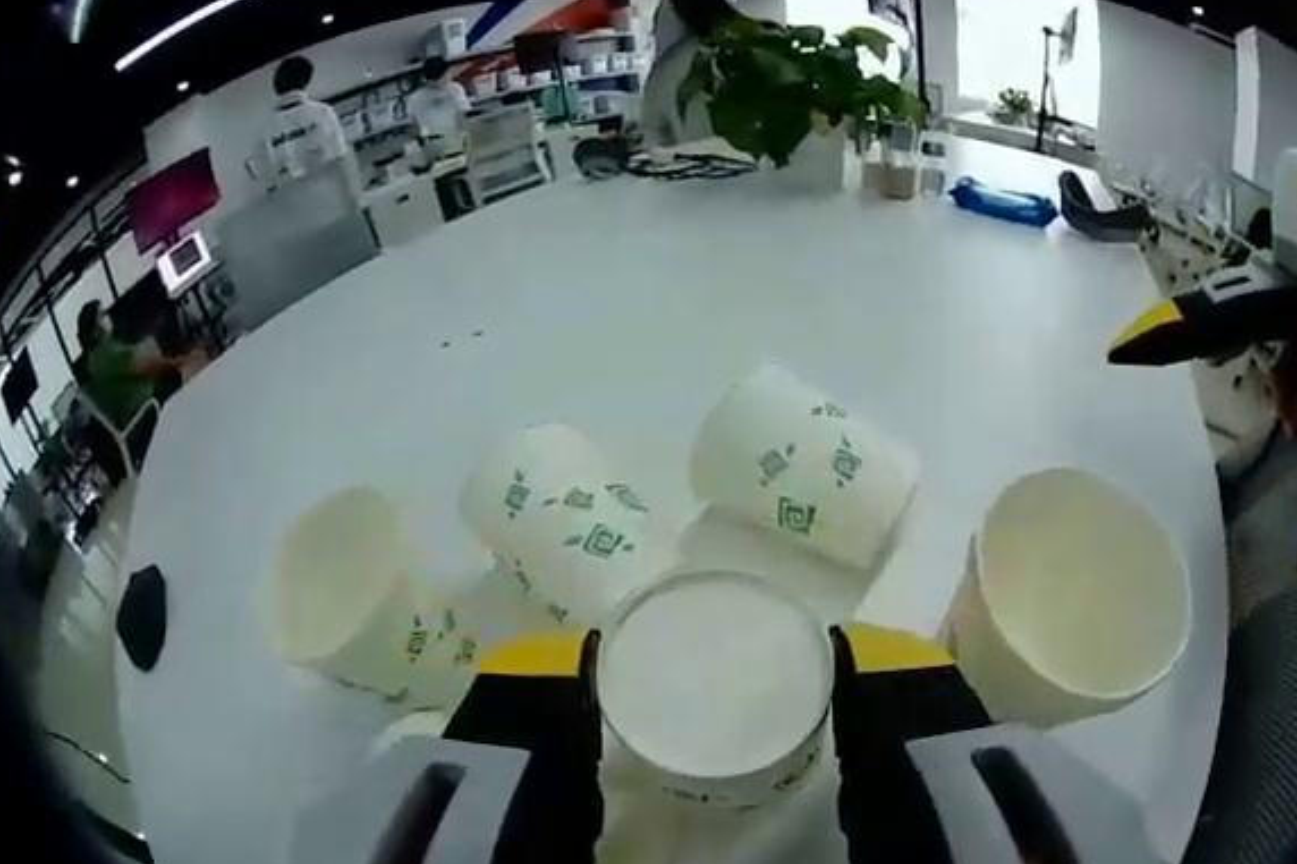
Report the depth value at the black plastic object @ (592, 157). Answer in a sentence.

I'd say 91.5 cm.

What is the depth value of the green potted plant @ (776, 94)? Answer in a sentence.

That's 57.9 cm.

